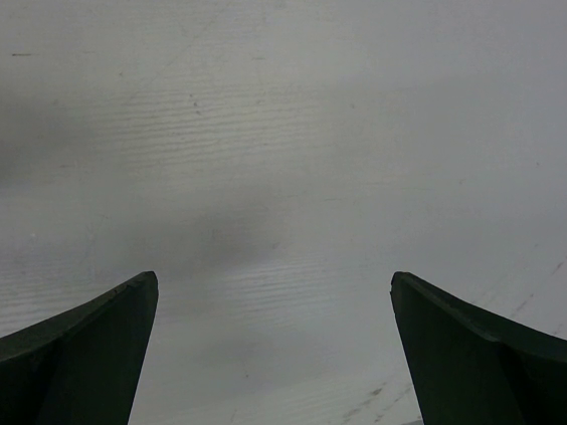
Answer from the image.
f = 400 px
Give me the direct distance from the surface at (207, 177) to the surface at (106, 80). 7.7 centimeters
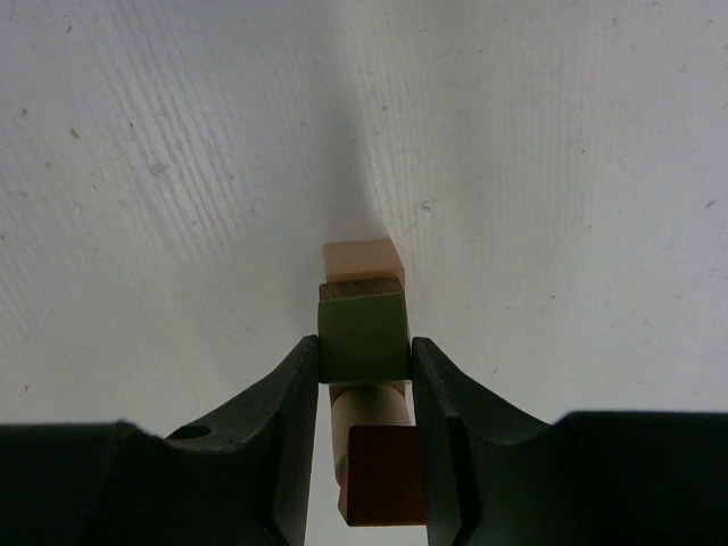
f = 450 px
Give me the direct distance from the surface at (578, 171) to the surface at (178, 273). 17.1 centimeters
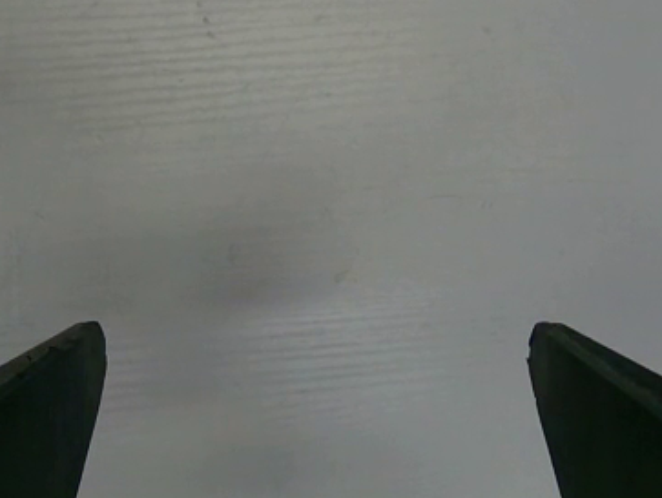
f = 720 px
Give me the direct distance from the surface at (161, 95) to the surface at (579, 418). 16.9 centimeters
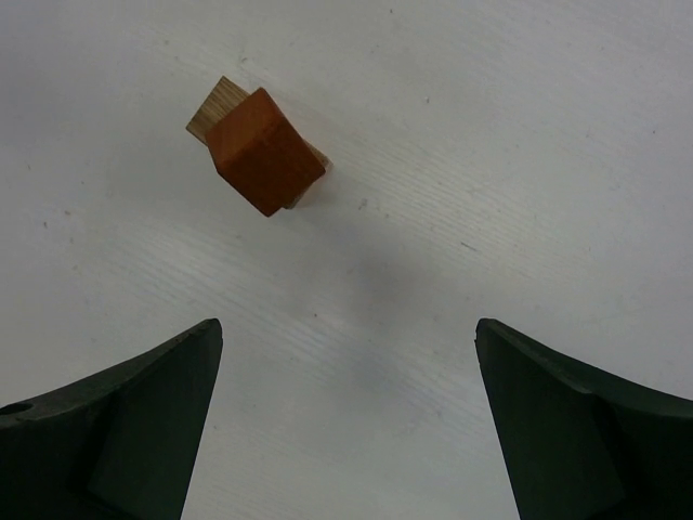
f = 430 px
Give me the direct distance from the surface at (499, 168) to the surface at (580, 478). 17.6 centimeters
